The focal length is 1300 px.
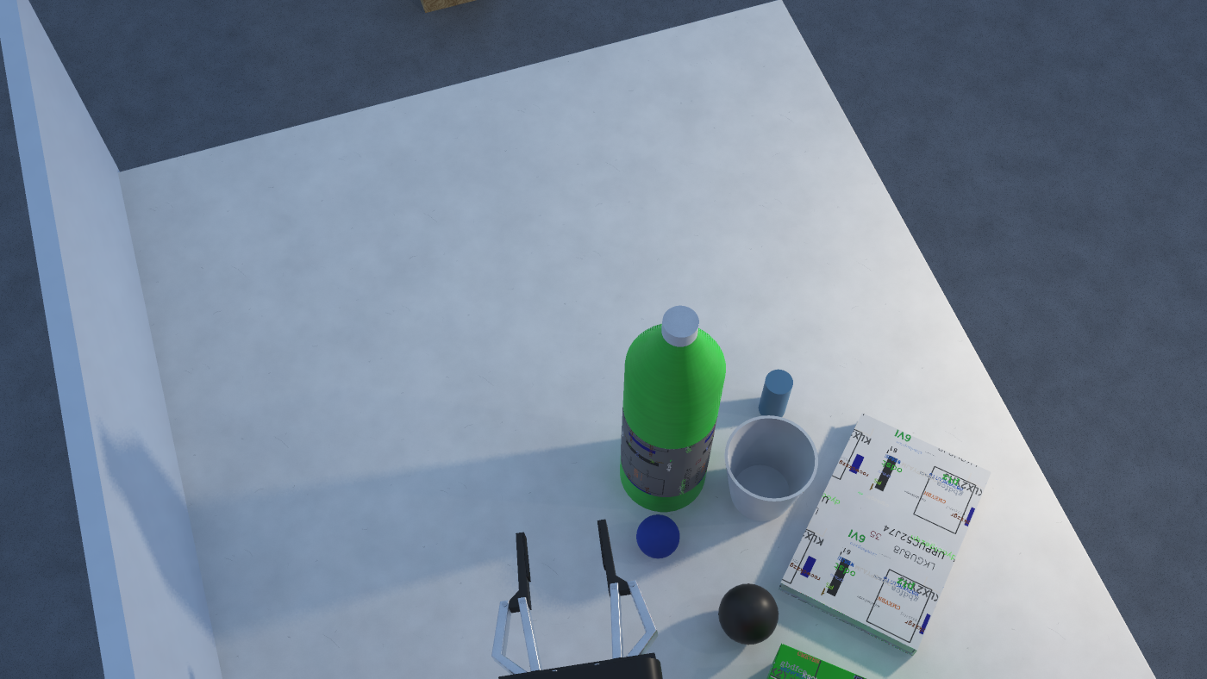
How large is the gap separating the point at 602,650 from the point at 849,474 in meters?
0.304

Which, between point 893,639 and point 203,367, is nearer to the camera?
point 893,639

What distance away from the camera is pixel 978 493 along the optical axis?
1.304 metres

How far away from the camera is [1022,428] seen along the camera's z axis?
226.9 centimetres

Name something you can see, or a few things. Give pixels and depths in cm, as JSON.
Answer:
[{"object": "ball", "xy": [658, 536], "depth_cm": 125.7}, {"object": "book", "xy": [885, 533], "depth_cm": 128.2}]

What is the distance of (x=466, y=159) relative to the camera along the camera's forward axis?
152.3 cm

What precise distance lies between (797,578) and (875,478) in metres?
0.135

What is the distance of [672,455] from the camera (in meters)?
1.189

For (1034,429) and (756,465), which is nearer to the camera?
(756,465)

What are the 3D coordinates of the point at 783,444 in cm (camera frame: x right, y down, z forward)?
(17.9, 10.4, 129.5)

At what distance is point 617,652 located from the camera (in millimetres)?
1037

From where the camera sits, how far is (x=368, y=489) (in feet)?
4.339

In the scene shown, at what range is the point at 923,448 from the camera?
1327 mm

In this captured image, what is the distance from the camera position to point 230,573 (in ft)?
4.195

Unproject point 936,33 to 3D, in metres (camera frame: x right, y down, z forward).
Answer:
(0.692, -0.637, 2.707)

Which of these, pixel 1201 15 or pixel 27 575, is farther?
pixel 1201 15

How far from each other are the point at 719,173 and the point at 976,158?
120.5cm

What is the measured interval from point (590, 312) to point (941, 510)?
0.424 meters
